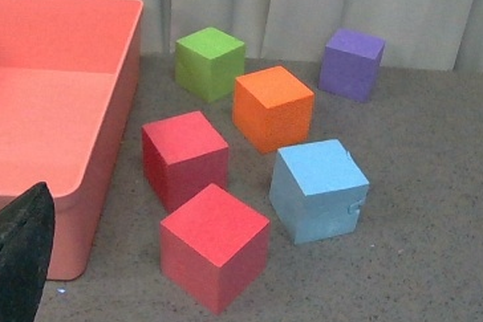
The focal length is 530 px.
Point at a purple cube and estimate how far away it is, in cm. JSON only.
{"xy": [353, 53], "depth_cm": 62.7}
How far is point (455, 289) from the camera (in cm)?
42.3
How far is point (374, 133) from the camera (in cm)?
60.0
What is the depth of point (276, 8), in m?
0.686
